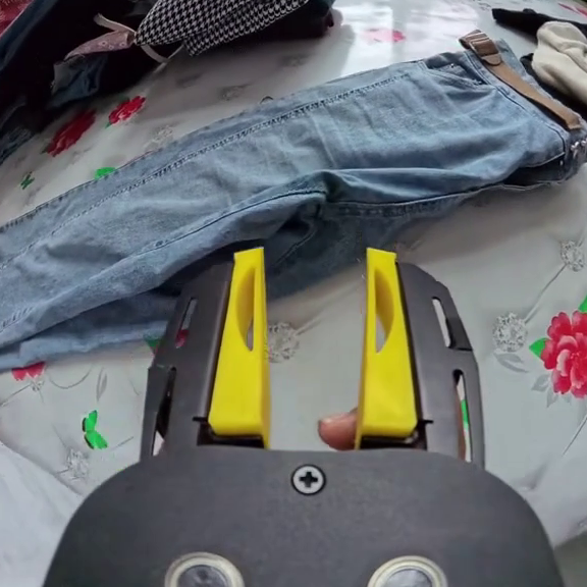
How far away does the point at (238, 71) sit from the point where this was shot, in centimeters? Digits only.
37.4
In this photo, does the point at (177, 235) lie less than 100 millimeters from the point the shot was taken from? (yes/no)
No.
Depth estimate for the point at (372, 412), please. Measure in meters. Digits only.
0.065
